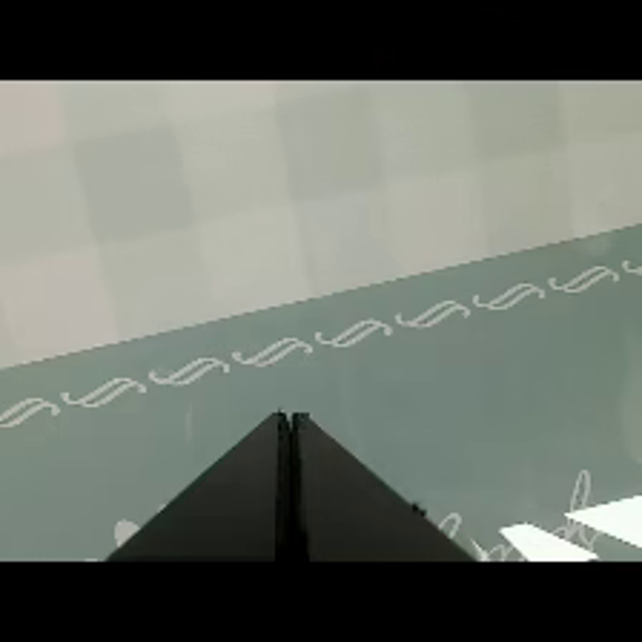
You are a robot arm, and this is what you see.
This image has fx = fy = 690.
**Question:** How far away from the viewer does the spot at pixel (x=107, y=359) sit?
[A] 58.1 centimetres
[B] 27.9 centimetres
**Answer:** B

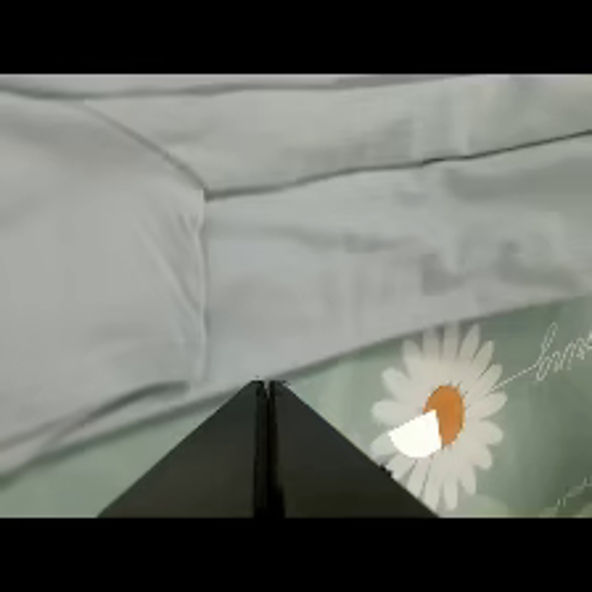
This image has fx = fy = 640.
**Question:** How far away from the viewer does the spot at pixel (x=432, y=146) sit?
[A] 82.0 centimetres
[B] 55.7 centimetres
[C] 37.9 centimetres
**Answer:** C

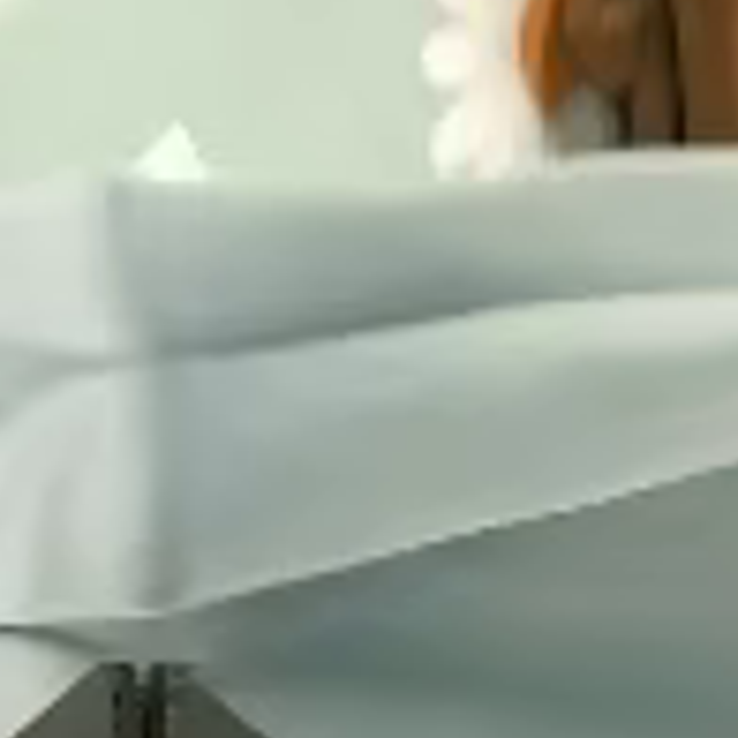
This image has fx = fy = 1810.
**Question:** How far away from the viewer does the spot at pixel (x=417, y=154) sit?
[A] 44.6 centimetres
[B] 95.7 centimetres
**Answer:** A

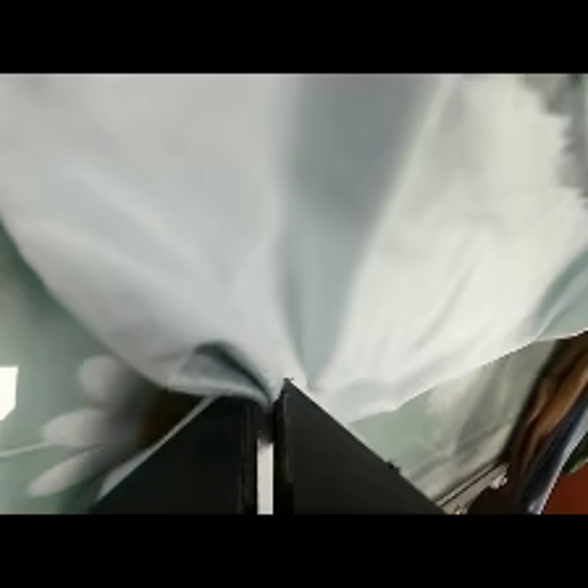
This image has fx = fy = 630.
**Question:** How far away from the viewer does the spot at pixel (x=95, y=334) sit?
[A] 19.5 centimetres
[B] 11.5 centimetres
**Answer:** A

